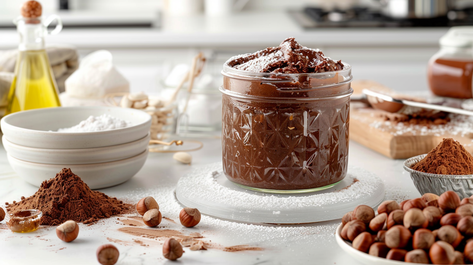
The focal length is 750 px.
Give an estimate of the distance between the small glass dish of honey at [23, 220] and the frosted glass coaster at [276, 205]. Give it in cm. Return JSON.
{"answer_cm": 17.2}

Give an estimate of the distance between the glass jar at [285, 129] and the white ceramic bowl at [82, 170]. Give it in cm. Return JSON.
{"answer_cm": 16.0}

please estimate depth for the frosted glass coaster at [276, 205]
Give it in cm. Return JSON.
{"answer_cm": 52.5}

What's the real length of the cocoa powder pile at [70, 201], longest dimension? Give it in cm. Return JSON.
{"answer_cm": 8.7}

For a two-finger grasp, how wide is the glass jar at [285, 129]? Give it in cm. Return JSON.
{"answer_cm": 9.0}

